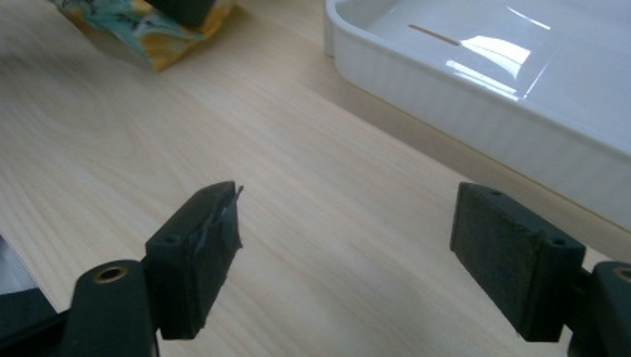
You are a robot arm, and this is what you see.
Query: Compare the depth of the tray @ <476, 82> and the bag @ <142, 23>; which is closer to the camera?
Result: The tray
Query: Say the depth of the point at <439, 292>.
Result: 5.1 in
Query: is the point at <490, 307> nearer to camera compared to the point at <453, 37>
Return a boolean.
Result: True
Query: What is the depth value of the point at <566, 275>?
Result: 2.5 in
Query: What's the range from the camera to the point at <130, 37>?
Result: 7.5 in
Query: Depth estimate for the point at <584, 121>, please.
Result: 6.7 in
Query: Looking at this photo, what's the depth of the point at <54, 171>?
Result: 6.4 in
